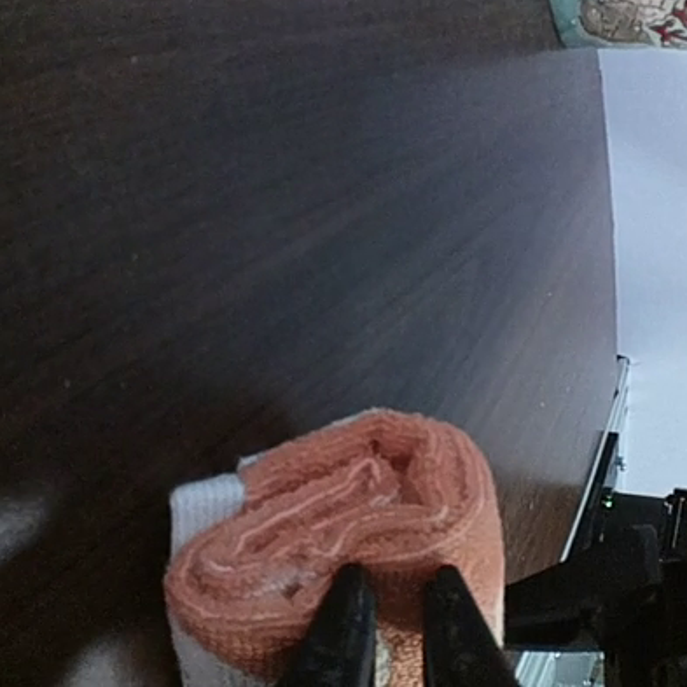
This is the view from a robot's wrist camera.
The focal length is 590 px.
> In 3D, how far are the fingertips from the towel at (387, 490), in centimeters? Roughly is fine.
2 centimeters
